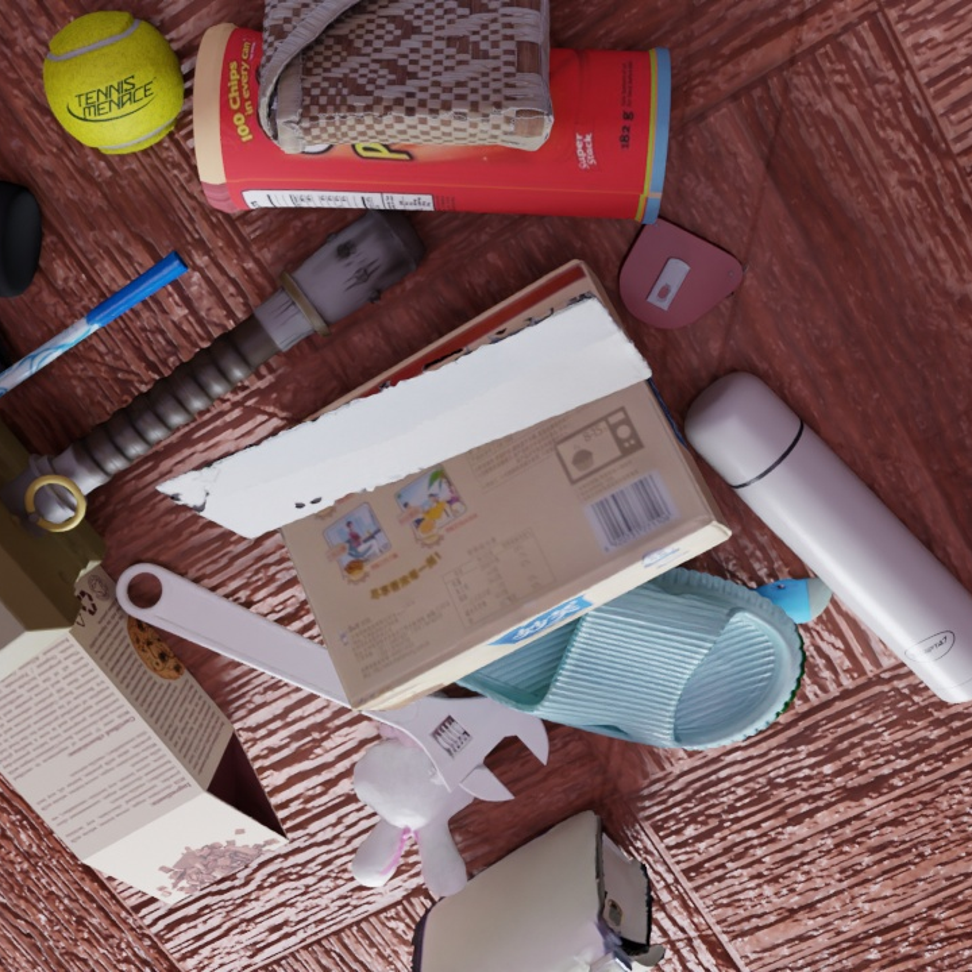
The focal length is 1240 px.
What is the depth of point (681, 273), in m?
0.63
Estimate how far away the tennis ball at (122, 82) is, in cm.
60.2
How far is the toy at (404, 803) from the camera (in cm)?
75.6
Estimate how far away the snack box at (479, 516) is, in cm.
63.6
